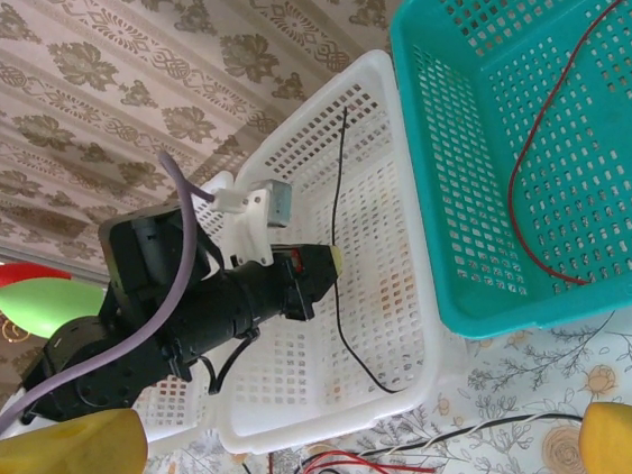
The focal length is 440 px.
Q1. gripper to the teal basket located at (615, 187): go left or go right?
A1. right

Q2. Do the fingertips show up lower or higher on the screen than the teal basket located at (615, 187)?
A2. lower

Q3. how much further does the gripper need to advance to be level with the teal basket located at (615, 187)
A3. 25.7 cm

